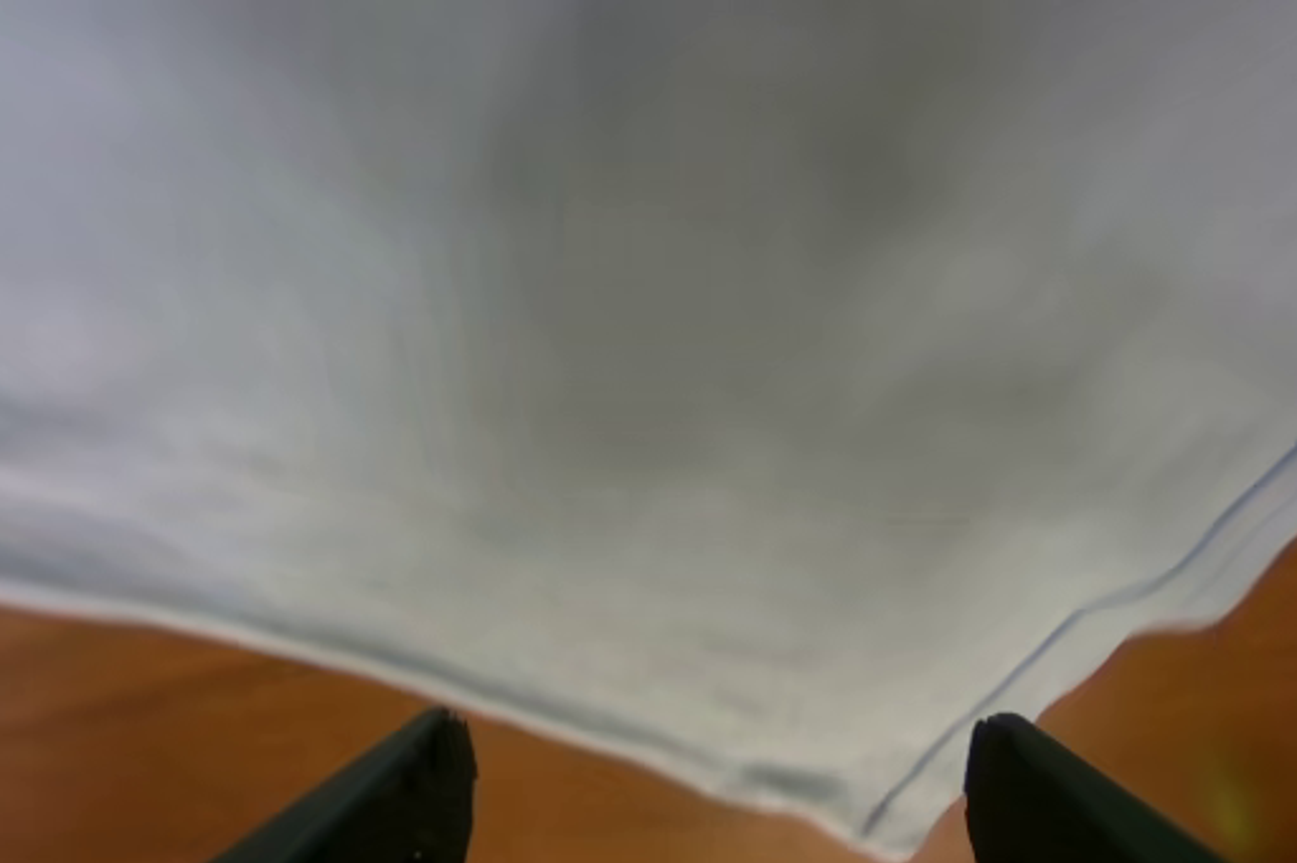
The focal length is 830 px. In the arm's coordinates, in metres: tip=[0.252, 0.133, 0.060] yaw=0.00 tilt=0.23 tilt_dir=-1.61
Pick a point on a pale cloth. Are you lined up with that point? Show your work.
Pale cloth: at (666, 371)
Going straight down, the gripper lands at: (724, 412)
Gap right in the picture: about -0.010 m
Gap up in the picture: about 0.008 m
Picture right, in the arm's axes = (cos(yaw), sin(yaw)) = (cos(0.00), sin(0.00)) = (1.000, 0.000)
Picture up, in the arm's axes = (-sin(yaw), cos(yaw)) = (0.000, 1.000)
Move = gap right * picture right + gap up * picture up = -0.010 * (1.000, 0.000) + 0.008 * (0.000, 1.000) = (-0.010, 0.008) m
New position = tip + move = (0.252, 0.133) + (-0.010, 0.008) = (0.242, 0.141) m
Length of the move = sqrt((-0.010)^2 + 0.008^2) = 0.013 m
Lined up (within 0.02 m)? 0.013 < 0.02, so yes
